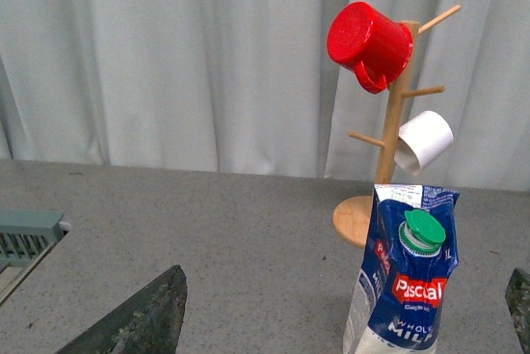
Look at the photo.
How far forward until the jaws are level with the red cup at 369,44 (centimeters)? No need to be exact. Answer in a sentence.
The red cup at 369,44 lies ahead of the gripper tips, along the gripper axis, by 34 cm.
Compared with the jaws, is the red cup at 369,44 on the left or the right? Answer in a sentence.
In the photo, the red cup at 369,44 is found to the right of the gripper.
